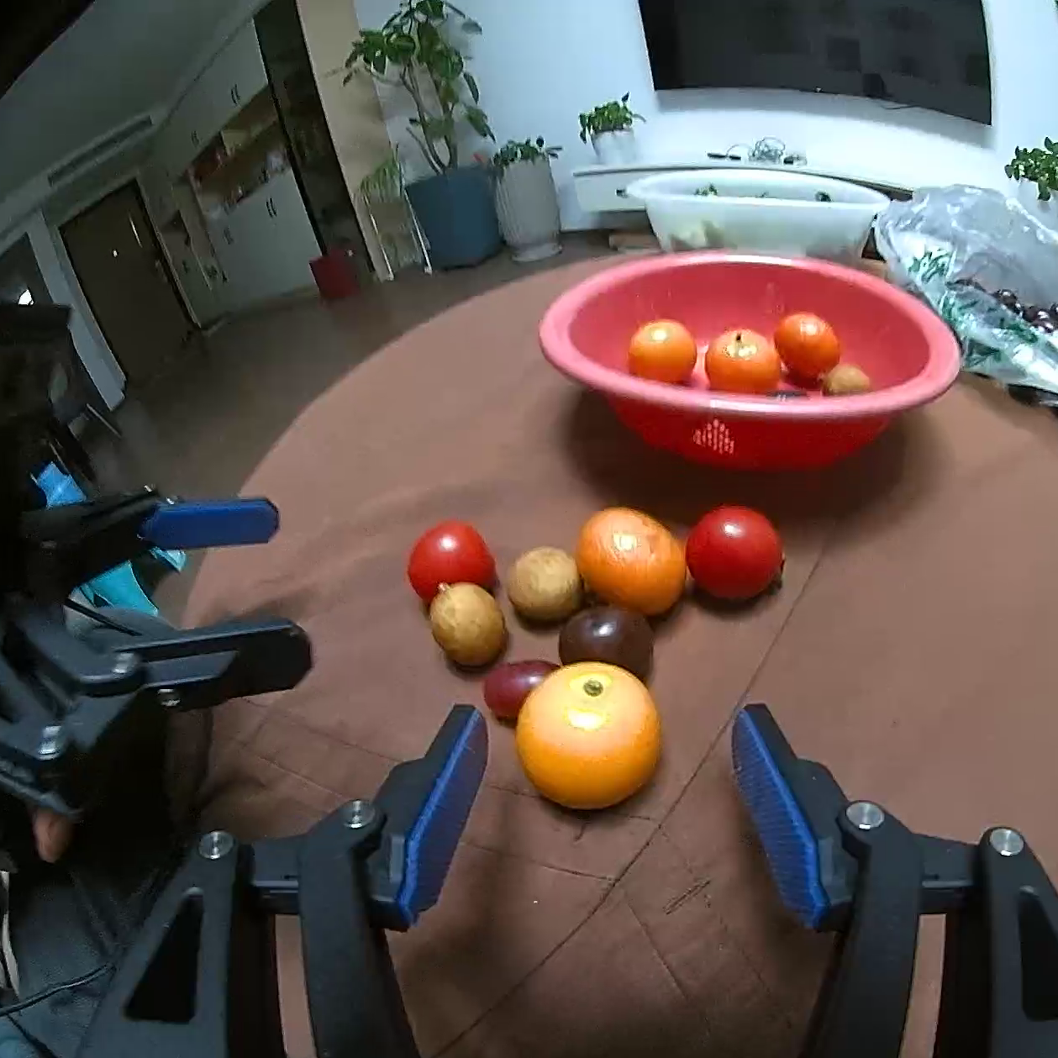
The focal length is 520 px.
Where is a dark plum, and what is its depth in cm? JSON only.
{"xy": [607, 641], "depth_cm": 14.5}
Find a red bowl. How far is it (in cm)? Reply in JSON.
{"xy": [924, 396], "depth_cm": 14.6}
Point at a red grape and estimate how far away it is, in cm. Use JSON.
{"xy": [513, 683], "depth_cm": 14.8}
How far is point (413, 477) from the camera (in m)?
0.25
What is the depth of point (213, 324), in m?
3.29
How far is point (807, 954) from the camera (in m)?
0.10
